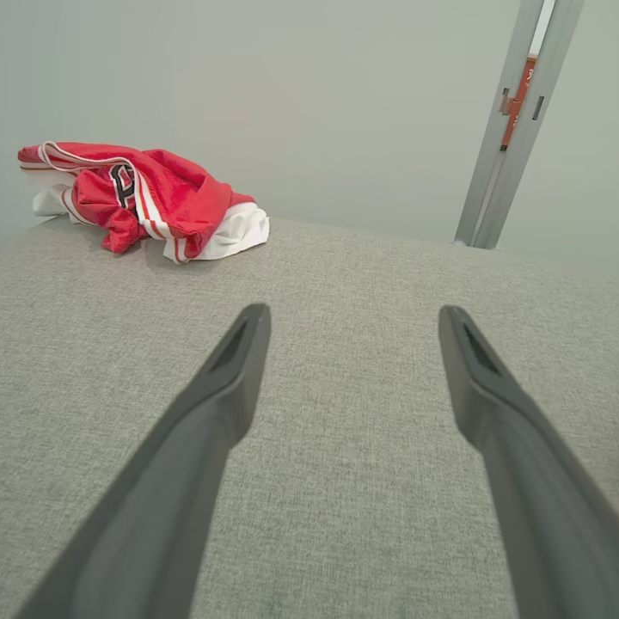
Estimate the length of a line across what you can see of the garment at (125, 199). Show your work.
Real size ≈ 21.5 cm
Edge pixels: (44, 186), (268, 222)
Size in pixels = √((268 − 44)² + (222 − 186)²) = 227 px
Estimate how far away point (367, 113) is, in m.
0.67
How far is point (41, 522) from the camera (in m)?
0.17
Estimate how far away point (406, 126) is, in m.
0.68
